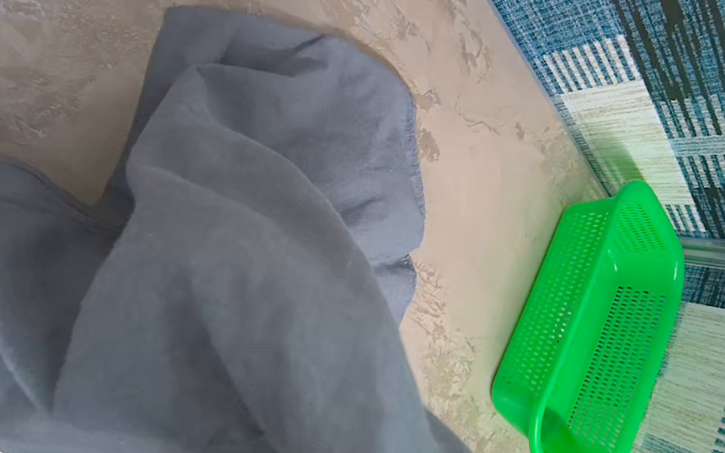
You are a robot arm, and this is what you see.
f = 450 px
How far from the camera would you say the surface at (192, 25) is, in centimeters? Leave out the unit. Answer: 35.5
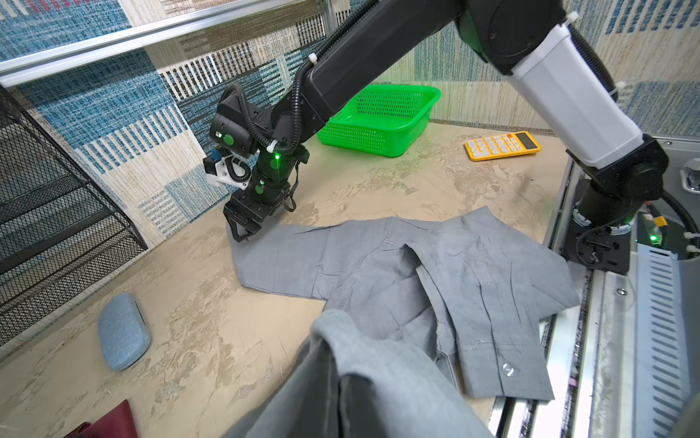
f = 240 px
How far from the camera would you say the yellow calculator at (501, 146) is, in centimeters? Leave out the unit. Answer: 58.4
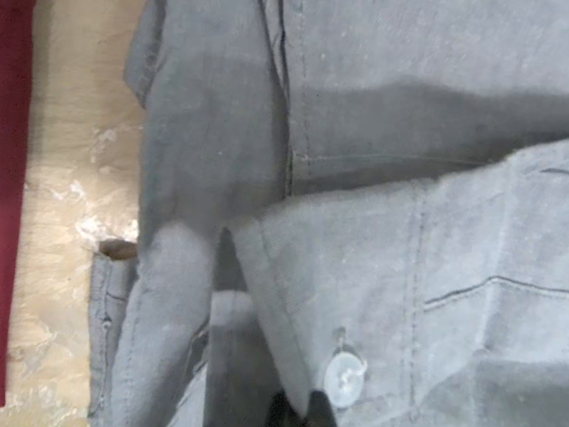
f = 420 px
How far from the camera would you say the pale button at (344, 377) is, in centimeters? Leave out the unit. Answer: 11.4
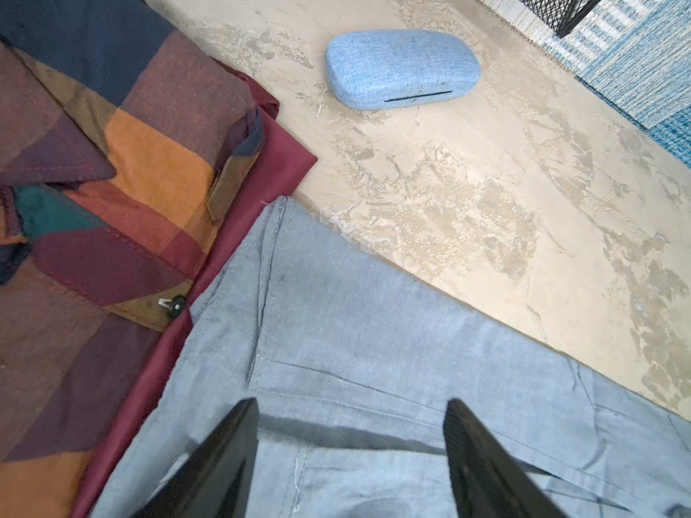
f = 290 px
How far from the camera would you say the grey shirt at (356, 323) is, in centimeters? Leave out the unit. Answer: 21.3
